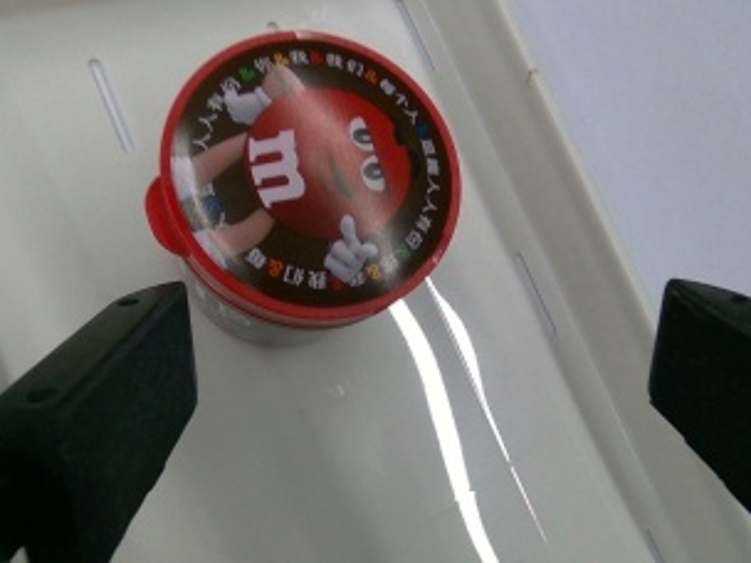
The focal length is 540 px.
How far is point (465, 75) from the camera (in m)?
0.218
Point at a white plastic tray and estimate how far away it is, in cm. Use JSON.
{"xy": [443, 435], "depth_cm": 19.3}
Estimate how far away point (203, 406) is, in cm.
17.0
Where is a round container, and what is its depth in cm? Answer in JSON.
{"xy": [305, 191], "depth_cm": 10.9}
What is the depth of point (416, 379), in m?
0.194
